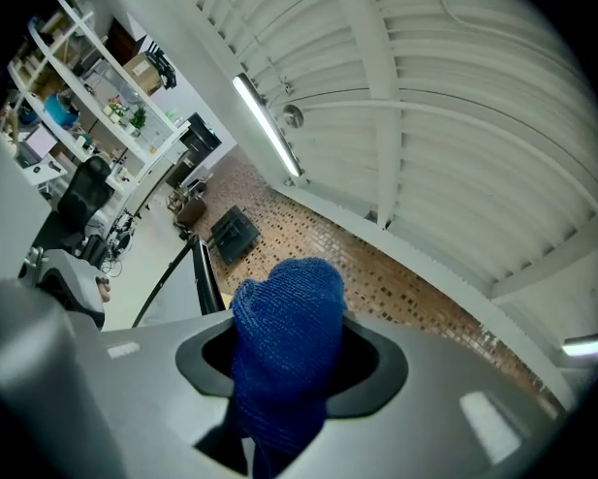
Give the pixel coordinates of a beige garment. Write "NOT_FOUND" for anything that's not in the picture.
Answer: NOT_FOUND
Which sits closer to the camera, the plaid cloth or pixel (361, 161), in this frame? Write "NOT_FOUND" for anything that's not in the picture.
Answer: NOT_FOUND
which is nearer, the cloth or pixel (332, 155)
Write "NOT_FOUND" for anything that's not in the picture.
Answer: the cloth
